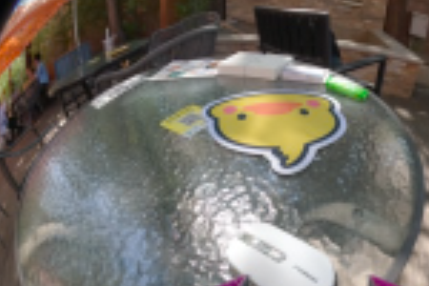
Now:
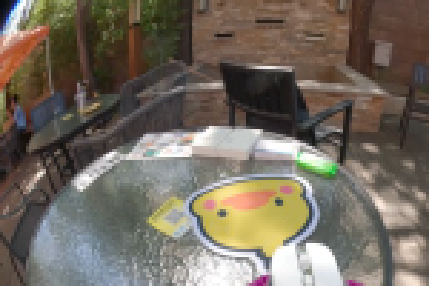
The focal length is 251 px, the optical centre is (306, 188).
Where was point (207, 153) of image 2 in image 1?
[234, 72]
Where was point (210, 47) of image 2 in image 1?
[245, 4]
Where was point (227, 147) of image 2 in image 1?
[255, 66]
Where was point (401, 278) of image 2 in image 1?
[422, 242]
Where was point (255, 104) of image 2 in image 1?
[288, 47]
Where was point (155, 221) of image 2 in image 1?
[169, 123]
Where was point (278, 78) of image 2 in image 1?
[313, 21]
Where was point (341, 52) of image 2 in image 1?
[378, 19]
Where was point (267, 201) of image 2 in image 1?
[291, 110]
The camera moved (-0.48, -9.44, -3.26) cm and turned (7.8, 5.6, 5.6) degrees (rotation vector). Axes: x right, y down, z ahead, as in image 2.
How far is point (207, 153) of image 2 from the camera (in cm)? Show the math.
In image 1: (234, 72)
Lens distortion: too large to triangulate
Estimated depth ≈ 56.7 cm
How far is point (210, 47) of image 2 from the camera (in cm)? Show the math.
In image 1: (245, 4)
Lens distortion: too large to triangulate
Estimated depth ≈ 339.5 cm
